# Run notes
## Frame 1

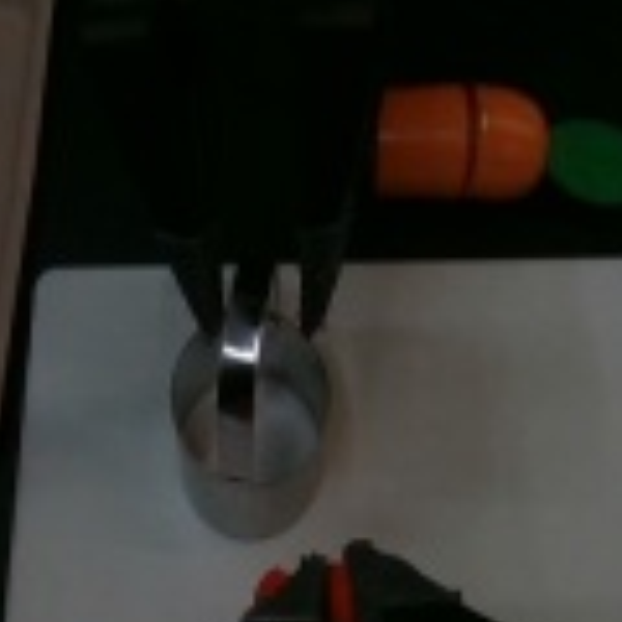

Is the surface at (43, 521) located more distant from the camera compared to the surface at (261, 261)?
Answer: Yes
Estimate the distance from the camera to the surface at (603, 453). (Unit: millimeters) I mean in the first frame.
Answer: 310
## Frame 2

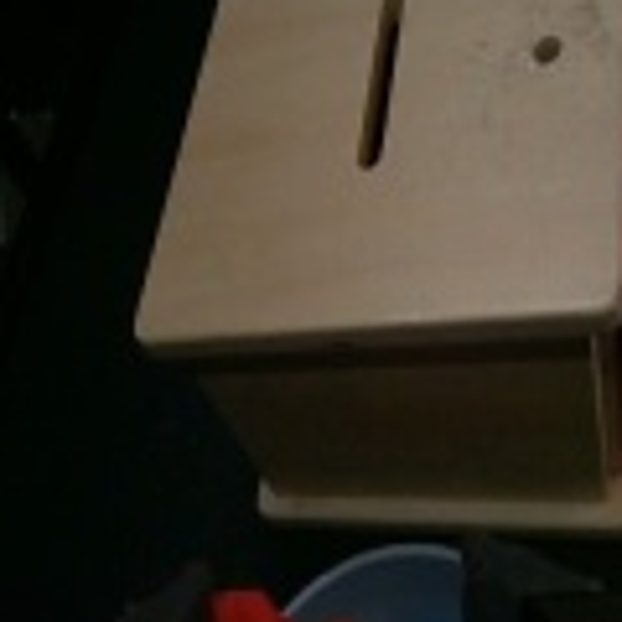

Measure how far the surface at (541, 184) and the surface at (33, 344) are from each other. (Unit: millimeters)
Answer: 307
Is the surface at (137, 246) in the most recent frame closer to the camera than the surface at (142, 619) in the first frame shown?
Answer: No
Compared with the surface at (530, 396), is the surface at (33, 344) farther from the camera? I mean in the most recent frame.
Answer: Yes
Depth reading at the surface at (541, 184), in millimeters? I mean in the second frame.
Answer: 238
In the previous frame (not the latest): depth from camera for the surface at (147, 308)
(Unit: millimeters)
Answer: 335
